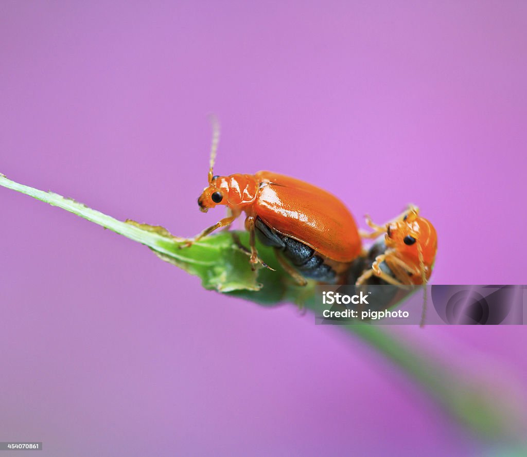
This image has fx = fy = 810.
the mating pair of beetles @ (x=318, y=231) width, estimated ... 0.4 centimetres
